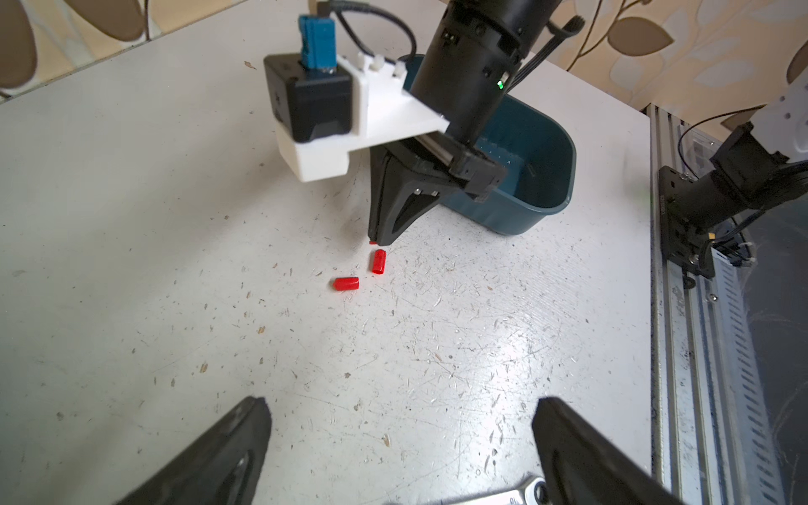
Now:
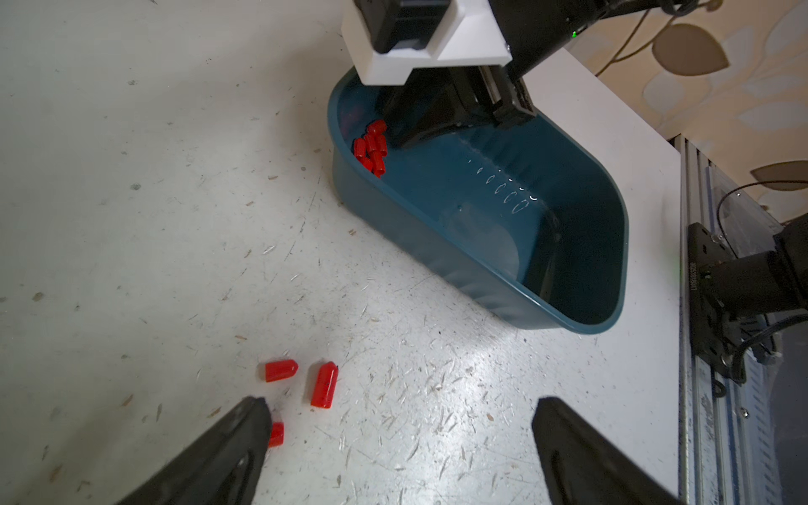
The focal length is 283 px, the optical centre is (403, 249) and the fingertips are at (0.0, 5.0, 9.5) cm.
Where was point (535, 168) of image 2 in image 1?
[508, 133]
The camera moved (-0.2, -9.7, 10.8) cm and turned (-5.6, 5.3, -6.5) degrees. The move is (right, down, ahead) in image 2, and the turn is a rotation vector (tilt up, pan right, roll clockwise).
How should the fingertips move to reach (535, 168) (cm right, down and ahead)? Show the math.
In image 1: (508, 133)
Lens distortion: small, but non-square pixels can throw off triangulation
Estimated depth ≈ 28.1 cm
Right of the camera ≈ 13.2 cm
Down from the camera ≈ -7.5 cm
From the fingertips = (right, down, depth) - fingertips = (13.2, -7.5, 28.1) - (0.0, 5.0, 9.5) = (13.2, -12.5, 18.6) cm
Would closing now pinch that exact spot? no
